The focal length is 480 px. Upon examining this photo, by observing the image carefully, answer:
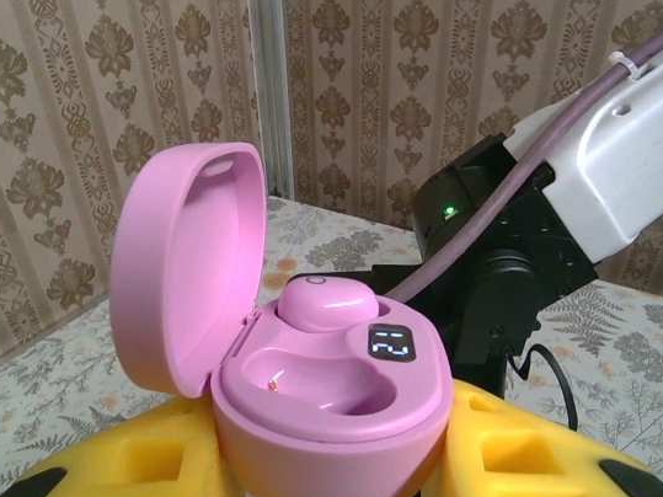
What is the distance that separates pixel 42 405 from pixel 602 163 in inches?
20.77

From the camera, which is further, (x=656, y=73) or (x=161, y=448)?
(x=656, y=73)

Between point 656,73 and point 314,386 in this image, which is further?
point 656,73

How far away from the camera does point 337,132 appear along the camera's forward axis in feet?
2.705

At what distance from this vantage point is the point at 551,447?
66mm

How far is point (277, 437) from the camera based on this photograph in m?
0.064

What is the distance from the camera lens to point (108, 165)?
2.044 ft

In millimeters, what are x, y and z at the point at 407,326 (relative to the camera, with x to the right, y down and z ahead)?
(15, 15, 95)

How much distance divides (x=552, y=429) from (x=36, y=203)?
620mm

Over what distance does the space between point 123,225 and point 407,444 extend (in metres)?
0.047

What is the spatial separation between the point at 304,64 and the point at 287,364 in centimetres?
78.6

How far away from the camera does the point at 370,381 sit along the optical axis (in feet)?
0.260

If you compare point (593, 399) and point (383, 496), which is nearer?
point (383, 496)

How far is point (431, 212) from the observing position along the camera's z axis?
238 mm

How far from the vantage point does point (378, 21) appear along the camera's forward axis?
69.8 cm

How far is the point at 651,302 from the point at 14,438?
720mm

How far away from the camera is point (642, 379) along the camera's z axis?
0.493 metres

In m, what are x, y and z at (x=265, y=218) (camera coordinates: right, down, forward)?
(-0.016, -0.007, 0.114)

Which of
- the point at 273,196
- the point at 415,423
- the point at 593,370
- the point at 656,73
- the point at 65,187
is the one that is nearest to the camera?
the point at 415,423

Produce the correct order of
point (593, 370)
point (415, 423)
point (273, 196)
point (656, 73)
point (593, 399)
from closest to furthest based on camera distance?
point (415, 423) → point (656, 73) → point (593, 399) → point (593, 370) → point (273, 196)

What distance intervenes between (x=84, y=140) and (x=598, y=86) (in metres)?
0.574

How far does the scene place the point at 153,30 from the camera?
2.046ft

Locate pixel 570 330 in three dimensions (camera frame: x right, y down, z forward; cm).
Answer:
(27.5, 9.4, 55.8)
